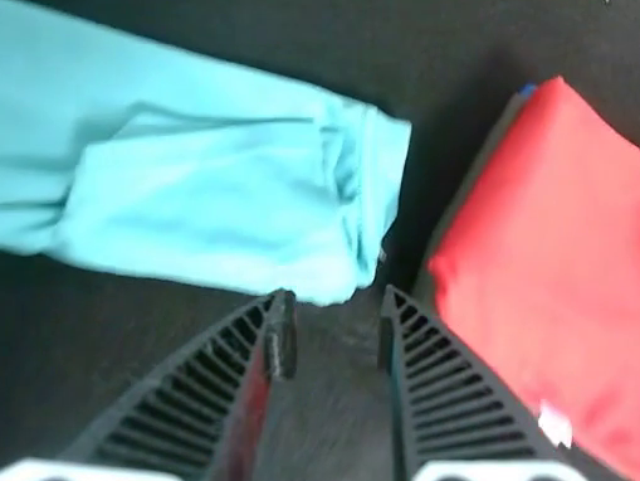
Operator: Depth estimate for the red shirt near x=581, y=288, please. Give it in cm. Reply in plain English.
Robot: The depth of the red shirt near x=581, y=288 is 27.2 centimeters.
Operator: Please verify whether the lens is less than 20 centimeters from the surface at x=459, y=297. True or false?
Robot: False
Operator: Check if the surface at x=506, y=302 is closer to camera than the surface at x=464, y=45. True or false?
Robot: True
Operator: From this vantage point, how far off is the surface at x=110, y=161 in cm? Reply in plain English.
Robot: From where the picture was taken, the surface at x=110, y=161 is about 28.8 centimeters away.
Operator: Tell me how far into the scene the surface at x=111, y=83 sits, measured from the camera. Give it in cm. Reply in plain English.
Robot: Along the camera's viewing axis, the surface at x=111, y=83 is 29.3 centimeters out.
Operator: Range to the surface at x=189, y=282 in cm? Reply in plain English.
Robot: The z-distance from the camera to the surface at x=189, y=282 is 29.6 centimeters.
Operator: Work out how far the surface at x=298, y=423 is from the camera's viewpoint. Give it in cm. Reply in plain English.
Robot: The estimated depth of the surface at x=298, y=423 from the camera is 30.4 centimeters.
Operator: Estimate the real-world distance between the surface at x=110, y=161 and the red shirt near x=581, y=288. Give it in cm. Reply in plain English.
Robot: distance from the surface at x=110, y=161 to the red shirt near x=581, y=288 is roughly 23.8 centimeters
